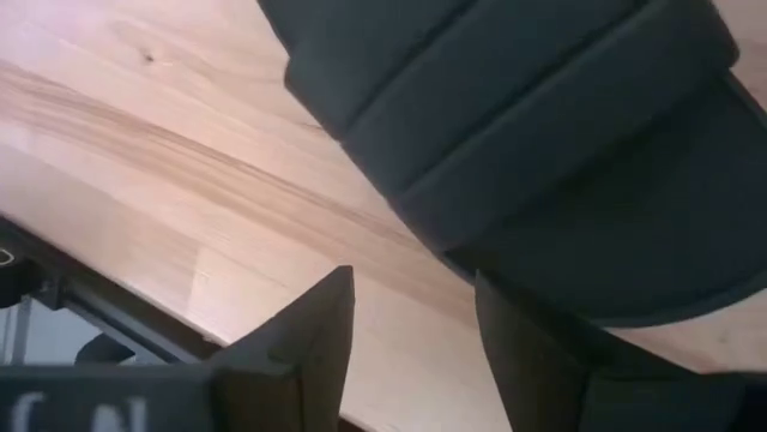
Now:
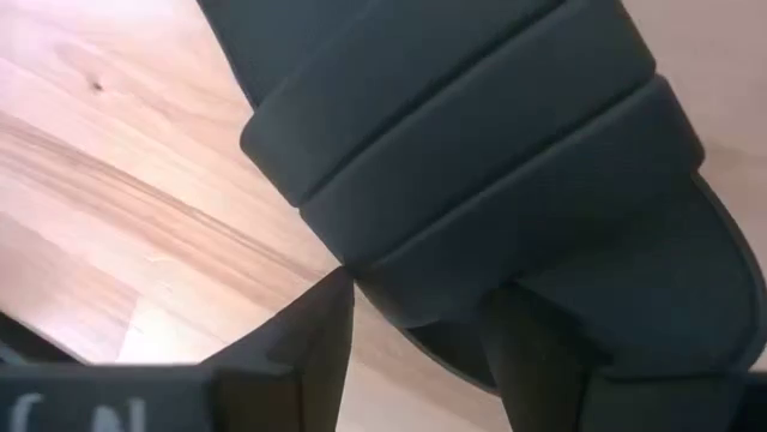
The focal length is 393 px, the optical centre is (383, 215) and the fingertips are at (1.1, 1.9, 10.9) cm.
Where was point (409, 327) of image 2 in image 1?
[444, 249]
